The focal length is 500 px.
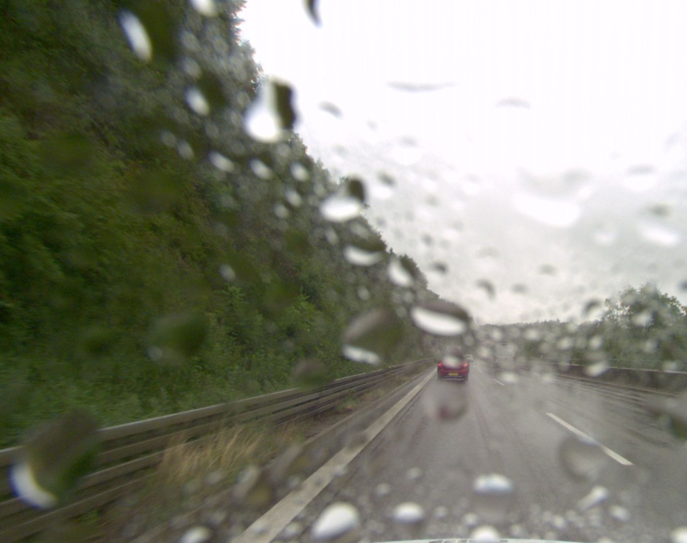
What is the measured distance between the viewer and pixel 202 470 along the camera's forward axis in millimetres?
5322

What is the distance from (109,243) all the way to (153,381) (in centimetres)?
209

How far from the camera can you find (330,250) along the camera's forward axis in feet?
136

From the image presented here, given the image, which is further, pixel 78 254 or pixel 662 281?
pixel 662 281

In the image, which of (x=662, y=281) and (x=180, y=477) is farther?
(x=662, y=281)

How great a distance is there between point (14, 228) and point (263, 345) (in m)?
8.33

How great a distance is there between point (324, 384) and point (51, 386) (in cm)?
545

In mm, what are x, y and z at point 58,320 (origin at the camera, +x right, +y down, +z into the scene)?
(-3832, 762, 8059)

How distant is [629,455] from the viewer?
20.2ft

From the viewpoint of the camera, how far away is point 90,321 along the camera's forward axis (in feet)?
26.4

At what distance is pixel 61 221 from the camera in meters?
7.74

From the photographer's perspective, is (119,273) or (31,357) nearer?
(31,357)

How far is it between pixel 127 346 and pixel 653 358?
31.0 metres

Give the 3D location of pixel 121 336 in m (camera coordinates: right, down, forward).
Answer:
(-3.39, 1.09, 8.90)

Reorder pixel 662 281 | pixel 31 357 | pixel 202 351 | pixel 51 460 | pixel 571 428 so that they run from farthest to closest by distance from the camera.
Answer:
pixel 662 281 > pixel 202 351 > pixel 571 428 > pixel 31 357 > pixel 51 460

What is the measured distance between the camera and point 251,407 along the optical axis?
25.6 feet

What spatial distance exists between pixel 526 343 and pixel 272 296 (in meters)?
62.8

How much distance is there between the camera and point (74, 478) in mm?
4422

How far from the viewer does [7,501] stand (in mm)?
3886

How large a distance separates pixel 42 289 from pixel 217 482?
4.74 metres

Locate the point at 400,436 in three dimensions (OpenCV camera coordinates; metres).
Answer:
(1.04, 2.93, 8.72)

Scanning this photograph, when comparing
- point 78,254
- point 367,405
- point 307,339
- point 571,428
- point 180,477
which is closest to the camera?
point 180,477

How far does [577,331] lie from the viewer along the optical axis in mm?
63632
